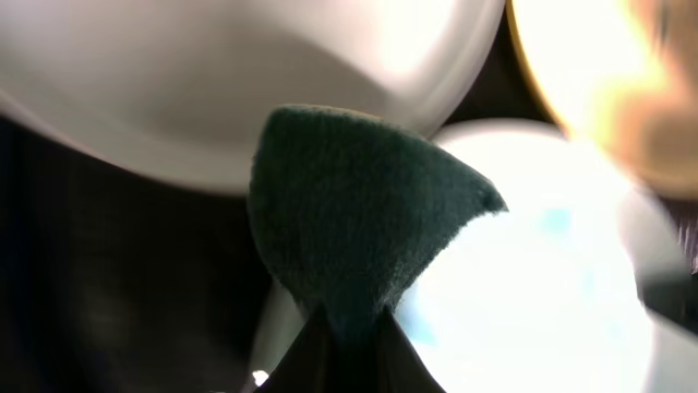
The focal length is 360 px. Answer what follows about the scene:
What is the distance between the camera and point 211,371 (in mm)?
136

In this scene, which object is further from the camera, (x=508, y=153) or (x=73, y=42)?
(x=508, y=153)

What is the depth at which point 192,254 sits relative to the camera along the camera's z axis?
136 millimetres

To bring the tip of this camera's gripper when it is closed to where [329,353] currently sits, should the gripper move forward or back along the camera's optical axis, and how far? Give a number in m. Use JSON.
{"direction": "back", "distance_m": 0.023}

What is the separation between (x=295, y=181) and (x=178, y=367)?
0.096 m

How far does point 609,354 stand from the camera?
0.166 meters

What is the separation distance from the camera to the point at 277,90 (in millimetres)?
142

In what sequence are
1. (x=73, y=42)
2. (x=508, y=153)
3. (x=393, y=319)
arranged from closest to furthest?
(x=393, y=319) < (x=73, y=42) < (x=508, y=153)

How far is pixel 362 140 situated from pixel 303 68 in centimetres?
7.2

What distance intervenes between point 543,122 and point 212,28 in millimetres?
152

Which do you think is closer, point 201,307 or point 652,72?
point 201,307

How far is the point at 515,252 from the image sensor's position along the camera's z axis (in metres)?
0.160

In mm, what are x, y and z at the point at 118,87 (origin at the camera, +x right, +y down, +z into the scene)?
(-87, -41, 131)

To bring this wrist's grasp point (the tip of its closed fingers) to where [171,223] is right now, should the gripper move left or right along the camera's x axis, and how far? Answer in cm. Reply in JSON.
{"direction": "left", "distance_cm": 6.8}

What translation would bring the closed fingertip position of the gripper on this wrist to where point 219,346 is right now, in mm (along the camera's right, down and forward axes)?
(-50, 24, 41)

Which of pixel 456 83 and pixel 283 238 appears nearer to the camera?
pixel 283 238

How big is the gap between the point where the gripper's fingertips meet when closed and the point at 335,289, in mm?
17

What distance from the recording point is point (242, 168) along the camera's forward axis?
0.139 m

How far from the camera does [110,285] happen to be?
12.9cm

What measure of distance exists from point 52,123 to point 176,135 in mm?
41

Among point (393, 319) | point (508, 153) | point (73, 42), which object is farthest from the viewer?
point (508, 153)

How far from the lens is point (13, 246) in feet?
0.406

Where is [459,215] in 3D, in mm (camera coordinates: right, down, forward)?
(28, 5, 92)

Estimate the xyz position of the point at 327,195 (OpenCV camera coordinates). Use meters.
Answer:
(-0.006, 0.000, 0.087)

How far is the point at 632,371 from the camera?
168 mm

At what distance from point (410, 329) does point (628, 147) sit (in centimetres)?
13.6

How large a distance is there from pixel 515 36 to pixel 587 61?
0.128ft
